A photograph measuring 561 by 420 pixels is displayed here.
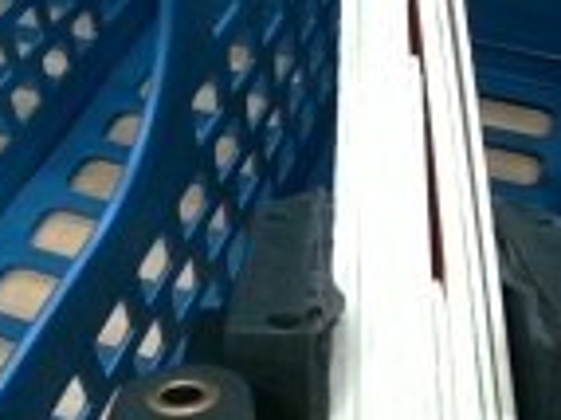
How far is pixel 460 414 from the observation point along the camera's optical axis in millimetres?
84

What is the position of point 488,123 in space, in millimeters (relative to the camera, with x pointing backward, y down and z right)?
(-287, -29, 71)

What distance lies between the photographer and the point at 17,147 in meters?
0.263

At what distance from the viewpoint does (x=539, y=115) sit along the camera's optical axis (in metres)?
0.289

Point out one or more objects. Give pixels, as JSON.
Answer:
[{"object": "book", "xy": [417, 123]}]

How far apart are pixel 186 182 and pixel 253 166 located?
0.152 ft

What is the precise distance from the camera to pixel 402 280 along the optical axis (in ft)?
0.309

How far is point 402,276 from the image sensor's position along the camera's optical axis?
0.095 m

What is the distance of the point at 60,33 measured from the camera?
0.887ft

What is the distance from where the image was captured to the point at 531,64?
11.48 inches

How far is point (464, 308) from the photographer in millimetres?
91

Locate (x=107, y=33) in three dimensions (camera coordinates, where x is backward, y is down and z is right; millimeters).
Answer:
(-298, -60, -58)
